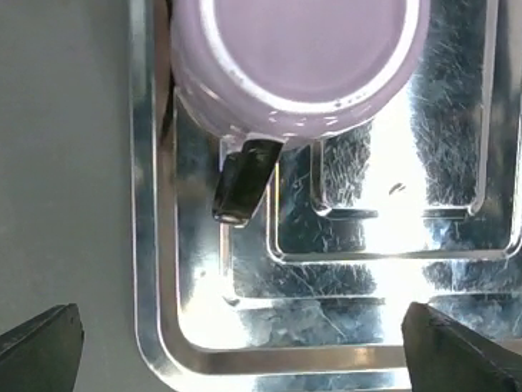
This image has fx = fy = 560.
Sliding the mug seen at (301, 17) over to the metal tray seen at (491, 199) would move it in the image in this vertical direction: down.
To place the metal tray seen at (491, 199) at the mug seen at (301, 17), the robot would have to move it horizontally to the left in the image.
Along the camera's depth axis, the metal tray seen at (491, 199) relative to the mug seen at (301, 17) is farther.
